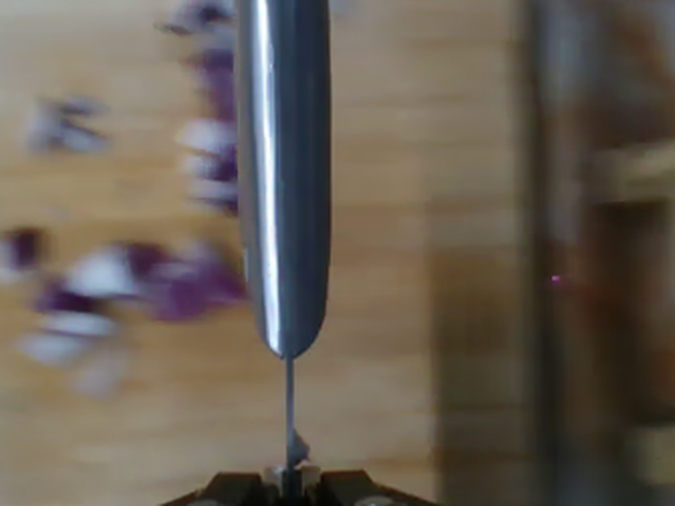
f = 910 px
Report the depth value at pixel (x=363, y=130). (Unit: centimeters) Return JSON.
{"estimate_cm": 34.6}
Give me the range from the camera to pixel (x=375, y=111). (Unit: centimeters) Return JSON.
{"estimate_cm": 34.6}
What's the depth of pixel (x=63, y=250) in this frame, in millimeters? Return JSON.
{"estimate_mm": 335}
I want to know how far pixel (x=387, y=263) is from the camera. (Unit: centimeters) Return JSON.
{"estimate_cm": 34.7}
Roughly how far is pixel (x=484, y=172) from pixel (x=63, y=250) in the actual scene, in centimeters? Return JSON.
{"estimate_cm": 16.2}
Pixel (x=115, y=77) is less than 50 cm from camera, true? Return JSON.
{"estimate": true}
